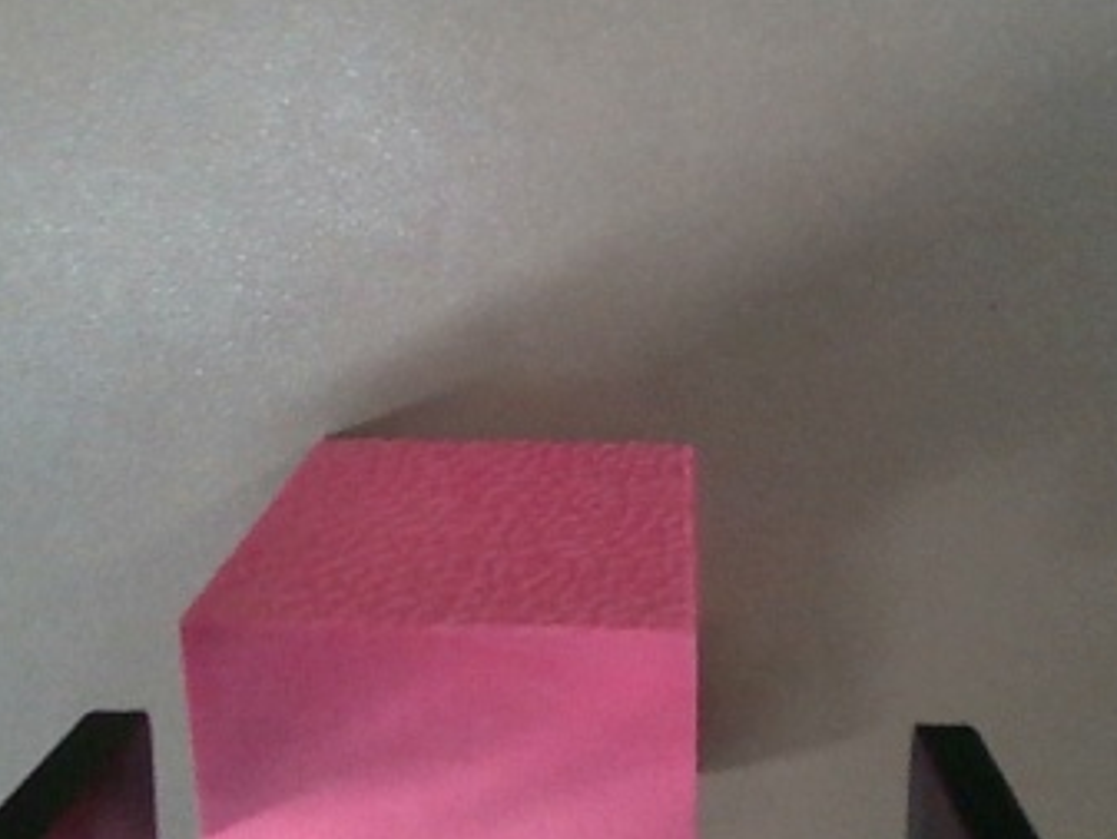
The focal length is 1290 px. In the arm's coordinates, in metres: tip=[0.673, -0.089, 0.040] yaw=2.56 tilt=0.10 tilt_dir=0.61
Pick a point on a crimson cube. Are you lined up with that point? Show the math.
Crimson cube: at (455, 787)
Going straight down, the gripper lands at: (533, 788)
Gap right in the picture ≈ -0.008 m
Gap up in the picture ≈ 0.008 m
Picture right, in the arm's axes = (cos(yaw), sin(yaw)) = (cos(2.56), sin(2.56)) = (-0.836, 0.549)
Picture up, in the arm's axes = (-sin(yaw), cos(yaw)) = (-0.549, -0.836)
Move = gap right × picture right + gap up × picture up = -0.008 × (-0.836, 0.549) + 0.008 × (-0.549, -0.836) = (0.002, -0.011) m
Target = tip + move = (0.673, -0.089) + (0.002, -0.011) = (0.675, -0.100) m
Length of the move = √(0.002² + (-0.011)²) = 0.011 m
Lined up (within 0.02 m)? 0.011 < 0.02, so yes
